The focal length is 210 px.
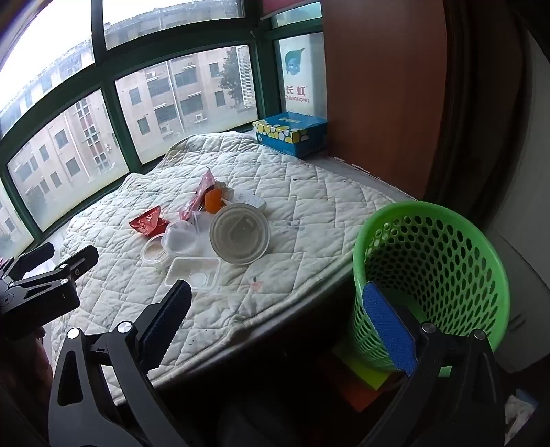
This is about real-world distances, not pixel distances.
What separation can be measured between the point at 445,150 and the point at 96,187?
110.8cm

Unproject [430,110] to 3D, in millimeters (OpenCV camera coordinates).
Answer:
(275, -201, 267)

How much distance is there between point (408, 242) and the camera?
13.09 inches

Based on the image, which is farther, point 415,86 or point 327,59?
point 327,59

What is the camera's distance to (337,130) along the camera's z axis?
19.60 inches

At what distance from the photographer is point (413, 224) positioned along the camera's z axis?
308 millimetres

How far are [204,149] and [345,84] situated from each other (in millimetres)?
521

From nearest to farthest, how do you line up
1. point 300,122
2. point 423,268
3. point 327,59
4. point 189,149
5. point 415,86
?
point 415,86 < point 423,268 < point 327,59 < point 300,122 < point 189,149

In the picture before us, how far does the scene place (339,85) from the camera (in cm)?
41.0

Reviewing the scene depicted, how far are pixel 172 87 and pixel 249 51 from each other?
357 mm

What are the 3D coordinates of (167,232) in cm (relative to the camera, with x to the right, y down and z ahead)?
(-18.4, 1.7, 32.3)

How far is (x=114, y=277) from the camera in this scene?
0.321 metres

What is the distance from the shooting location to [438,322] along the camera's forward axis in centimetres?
30.3

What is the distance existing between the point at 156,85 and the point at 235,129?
0.407m

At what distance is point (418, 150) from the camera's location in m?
0.332

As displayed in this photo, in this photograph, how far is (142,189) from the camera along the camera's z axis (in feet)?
1.852

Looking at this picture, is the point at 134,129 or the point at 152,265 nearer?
the point at 152,265

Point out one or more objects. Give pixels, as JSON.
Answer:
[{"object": "green mesh wastebasket", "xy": [433, 275]}]
